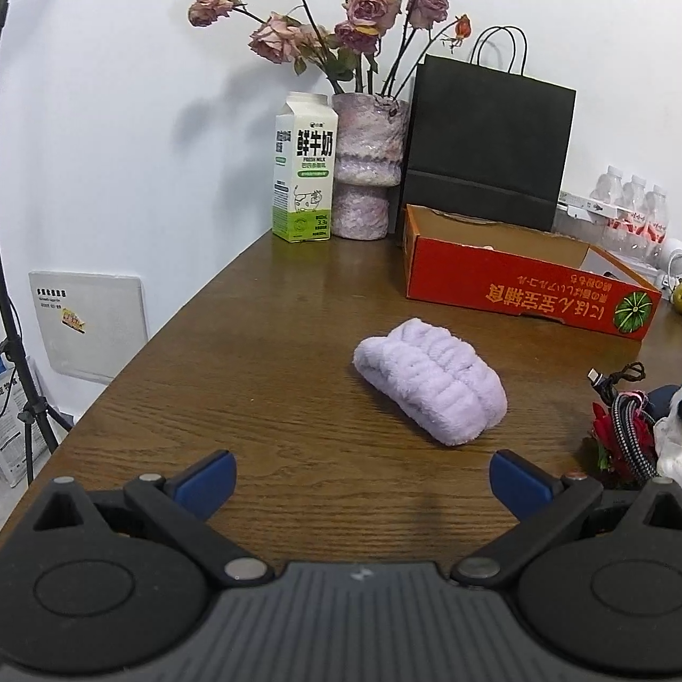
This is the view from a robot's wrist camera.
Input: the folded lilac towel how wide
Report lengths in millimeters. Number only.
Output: 61
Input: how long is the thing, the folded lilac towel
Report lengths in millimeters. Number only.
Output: 91
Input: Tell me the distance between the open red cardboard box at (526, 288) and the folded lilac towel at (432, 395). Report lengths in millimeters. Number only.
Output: 250
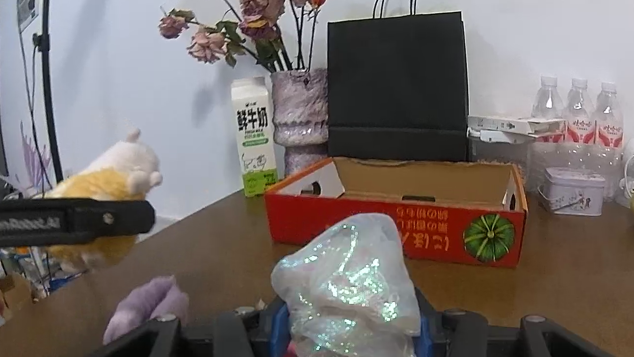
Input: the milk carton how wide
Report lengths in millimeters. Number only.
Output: 71
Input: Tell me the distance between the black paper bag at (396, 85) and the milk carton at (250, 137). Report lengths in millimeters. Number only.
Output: 290
